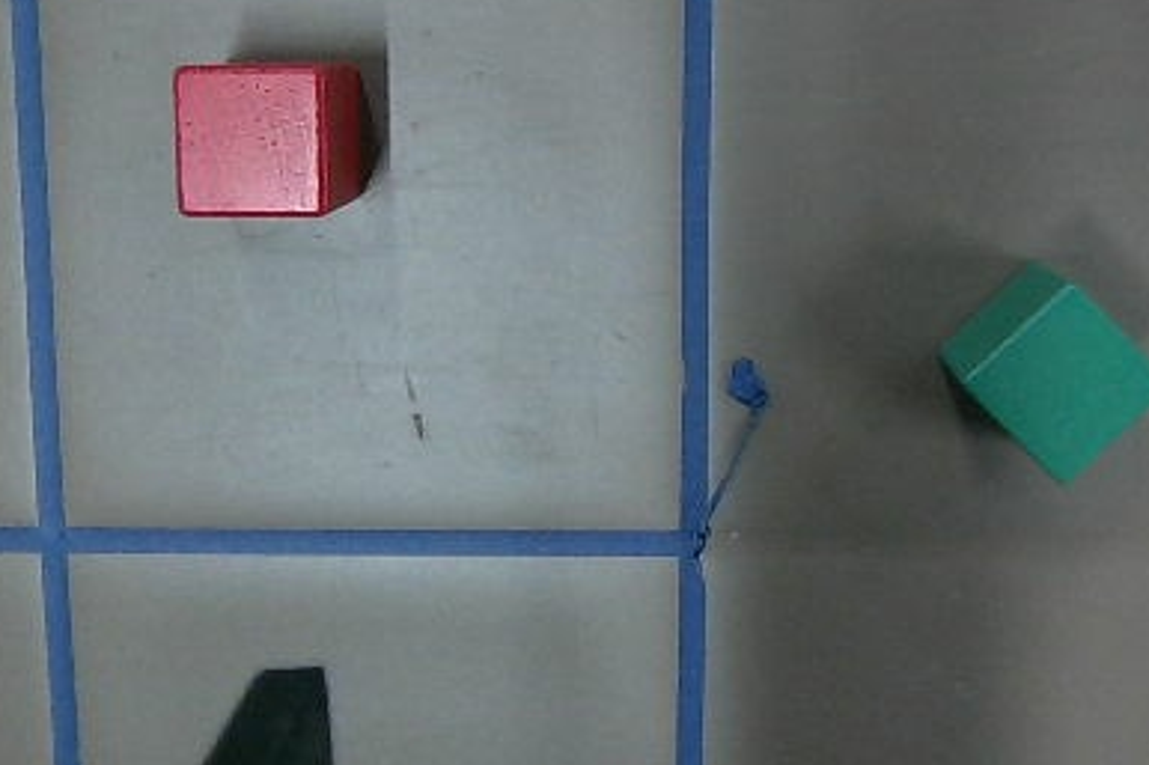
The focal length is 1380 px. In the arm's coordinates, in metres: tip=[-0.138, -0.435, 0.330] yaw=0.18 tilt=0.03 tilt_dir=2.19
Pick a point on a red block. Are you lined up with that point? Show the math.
Red block: at (272, 135)
Going straight down, the gripper lands at: (708, 278)
Gap right in the image: about -0.140 m
Gap up in the image: about 0.056 m
Image right, in the arm's axes = (cos(yaw), sin(yaw)) = (cos(0.18), sin(0.18)) = (0.984, 0.179)
Image up, in the arm's axes = (-sin(yaw), cos(yaw)) = (-0.179, 0.984)
Move = gap right * image right + gap up * image up = -0.140 * (0.984, 0.179) + 0.056 * (-0.179, 0.984) = (-0.148, 0.030) m
Target = tip + move = (-0.138, -0.435) + (-0.148, 0.030) = (-0.286, -0.405) m
Distance to move = sqrt((-0.148)^2 + 0.030^2) = 0.151 m
Lined up (within 0.02 m)? 0.151 >= 0.02, so no
